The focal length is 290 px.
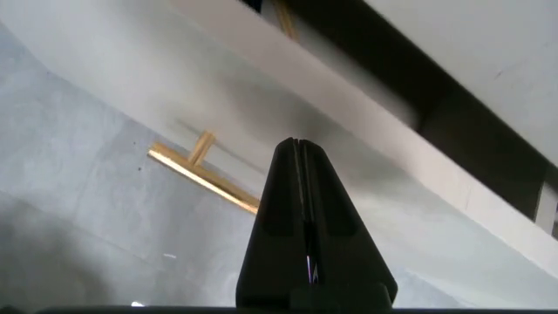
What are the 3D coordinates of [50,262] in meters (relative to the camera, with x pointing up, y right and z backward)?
(-0.178, -0.393, -0.495)

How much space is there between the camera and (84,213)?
508 millimetres

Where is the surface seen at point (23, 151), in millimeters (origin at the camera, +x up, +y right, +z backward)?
(14, -437, -491)

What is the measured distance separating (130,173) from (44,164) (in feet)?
0.453

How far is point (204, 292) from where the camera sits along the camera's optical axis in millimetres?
545

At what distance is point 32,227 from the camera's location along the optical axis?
19.41 inches

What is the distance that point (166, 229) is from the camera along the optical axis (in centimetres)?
54.1

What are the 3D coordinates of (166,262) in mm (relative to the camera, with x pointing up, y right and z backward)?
(-193, -206, -535)

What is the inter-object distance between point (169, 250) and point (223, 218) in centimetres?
11.5

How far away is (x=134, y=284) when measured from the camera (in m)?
0.526

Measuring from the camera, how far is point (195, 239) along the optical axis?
55.4 centimetres

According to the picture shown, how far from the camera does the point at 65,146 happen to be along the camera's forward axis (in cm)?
51.0

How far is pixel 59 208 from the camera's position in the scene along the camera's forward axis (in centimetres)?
50.0

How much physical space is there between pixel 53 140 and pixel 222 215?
33.0 centimetres

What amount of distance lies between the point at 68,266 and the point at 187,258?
0.201m

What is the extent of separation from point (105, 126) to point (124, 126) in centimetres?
3.2

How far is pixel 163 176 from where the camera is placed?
550mm

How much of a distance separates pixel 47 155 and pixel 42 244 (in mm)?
154
